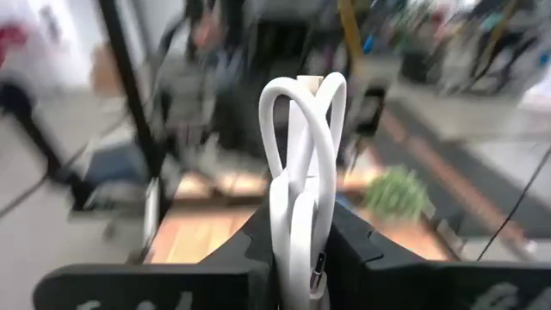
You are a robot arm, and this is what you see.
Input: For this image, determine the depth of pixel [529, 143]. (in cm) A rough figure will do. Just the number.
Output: 293
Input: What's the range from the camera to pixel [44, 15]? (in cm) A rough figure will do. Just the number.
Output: 418
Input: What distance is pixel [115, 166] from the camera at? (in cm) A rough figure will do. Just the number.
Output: 121
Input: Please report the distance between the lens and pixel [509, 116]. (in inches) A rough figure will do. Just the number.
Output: 140
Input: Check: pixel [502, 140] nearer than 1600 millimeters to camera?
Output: nope
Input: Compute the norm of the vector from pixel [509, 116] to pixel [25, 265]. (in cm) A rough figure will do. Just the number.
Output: 511
